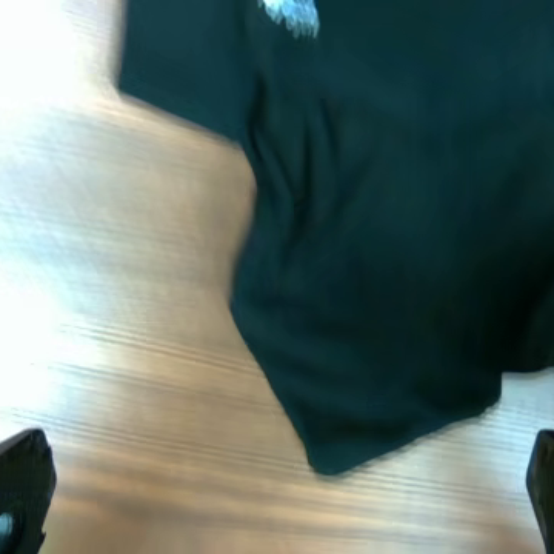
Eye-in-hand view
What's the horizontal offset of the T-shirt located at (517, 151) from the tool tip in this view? right by 13.4 cm
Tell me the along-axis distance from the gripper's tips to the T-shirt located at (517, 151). 23.2 cm
